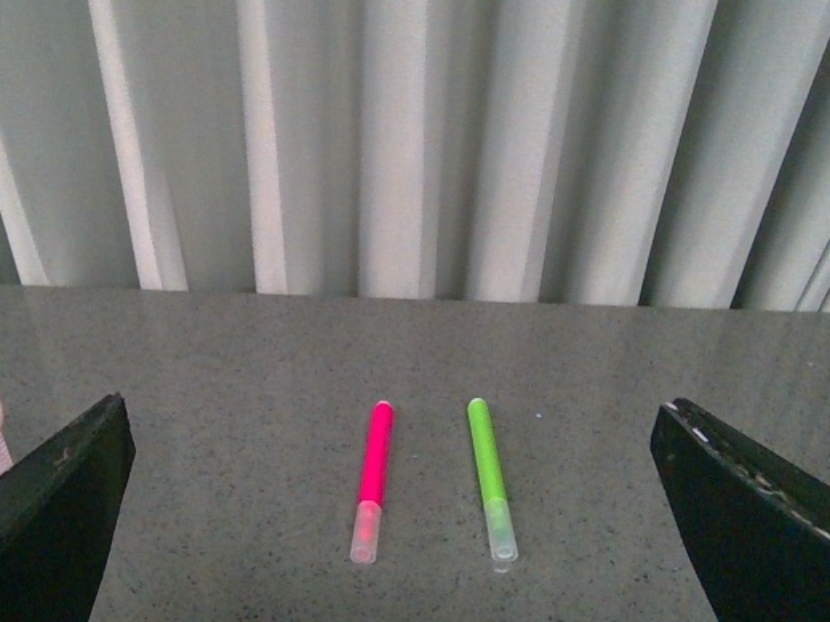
the green marker distance to camera (centimeters): 44.3
the pink pen distance to camera (centimeters): 43.3
the green marker horizontal side vs hand: right
Up/down to aim the gripper at the pink pen (camera frame): down
